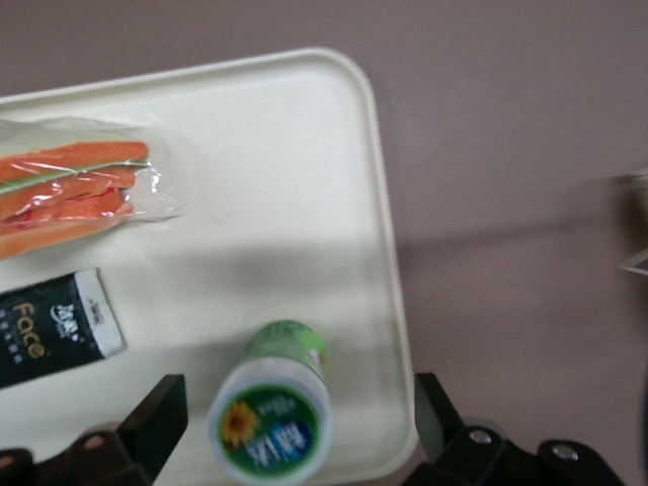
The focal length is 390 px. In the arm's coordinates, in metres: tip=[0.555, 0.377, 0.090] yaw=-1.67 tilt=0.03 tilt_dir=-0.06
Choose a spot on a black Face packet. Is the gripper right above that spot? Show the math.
Black Face packet: at (56, 327)
Where the gripper would land: (305, 370)
Offset right in the image ≈ -0.142 m
Offset up in the image ≈ 0.005 m
Image right, in the arm's axes = (cos(yaw), sin(yaw)) = (cos(-1.67), sin(-1.67)) = (-0.099, -0.995)
Image up, in the arm's axes = (-sin(yaw), cos(yaw)) = (0.995, -0.099)
Move = offset right × image right + offset up × image up = -0.142 × (-0.099, -0.995) + 0.005 × (0.995, -0.099) = (0.019, 0.141) m
Target = tip + move = (0.555, 0.377) + (0.019, 0.141) = (0.574, 0.518) m
Distance to move = √(0.019² + 0.141²) = 0.142 m
Lined up (within 0.02 m)? 0.142 ≥ 0.02, so no
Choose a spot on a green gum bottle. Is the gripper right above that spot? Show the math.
Green gum bottle: at (273, 405)
Where the gripper would land: (305, 370)
Offset right in the image ≈ -0.013 m
Offset up in the image ≈ -0.011 m
Image right, in the arm's axes = (cos(yaw), sin(yaw)) = (cos(-1.67), sin(-1.67)) = (-0.099, -0.995)
Image up, in the arm's axes = (-sin(yaw), cos(yaw)) = (0.995, -0.099)
Move = offset right × image right + offset up × image up = -0.013 × (-0.099, -0.995) + (-0.011) × (0.995, -0.099) = (-0.010, 0.014) m
Target = tip + move = (0.555, 0.377) + (-0.010, 0.014) = (0.545, 0.391) m
Distance to move = √((-0.010)² + 0.014²) = 0.017 m
Lined up (within 0.02 m)? 0.017 < 0.02, so yes
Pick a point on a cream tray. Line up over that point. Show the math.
Cream tray: at (282, 173)
Where the gripper would land: (305, 370)
Offset right in the image ≈ -0.017 m
Offset up in the image ≈ 0.089 m
Image right, in the arm's axes = (cos(yaw), sin(yaw)) = (cos(-1.67), sin(-1.67)) = (-0.099, -0.995)
Image up, in the arm's axes = (-sin(yaw), cos(yaw)) = (0.995, -0.099)
Move = offset right × image right + offset up × image up = -0.017 × (-0.099, -0.995) + 0.089 × (0.995, -0.099) = (0.090, 0.008) m
Target = tip + move = (0.555, 0.377) + (0.090, 0.008) = (0.645, 0.385) m
Distance to move = √(0.090² + 0.008²) = 0.090 m
Lined up before the move (within 0.02 m)? 0.090 ≥ 0.02, so no
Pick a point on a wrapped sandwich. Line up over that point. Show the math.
Wrapped sandwich: at (77, 191)
Where the gripper would land: (305, 370)
Offset right in the image ≈ -0.115 m
Offset up in the image ≈ 0.078 m
Image right, in the arm's axes = (cos(yaw), sin(yaw)) = (cos(-1.67), sin(-1.67)) = (-0.099, -0.995)
Image up, in the arm's axes = (-sin(yaw), cos(yaw)) = (0.995, -0.099)
Move = offset right × image right + offset up × image up = -0.115 × (-0.099, -0.995) + 0.078 × (0.995, -0.099) = (0.089, 0.107) m
Target = tip + move = (0.555, 0.377) + (0.089, 0.107) = (0.644, 0.484) m
Distance to move = √(0.089² + 0.107²) = 0.139 m
Lined up before the move (within 0.02 m)? 0.139 ≥ 0.02, so no
